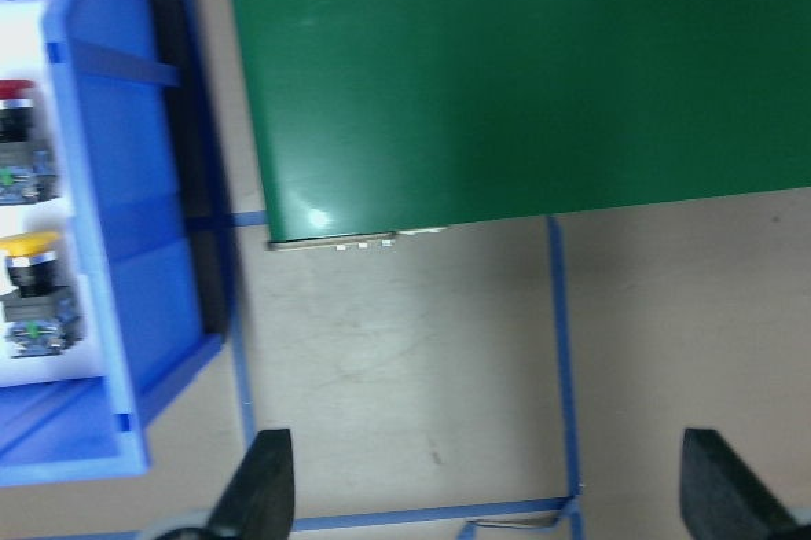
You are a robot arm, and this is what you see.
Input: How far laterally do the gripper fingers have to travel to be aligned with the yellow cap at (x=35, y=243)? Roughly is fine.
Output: 28 centimeters left, more or less.
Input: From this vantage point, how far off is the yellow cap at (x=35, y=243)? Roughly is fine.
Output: 41 centimeters from the camera.
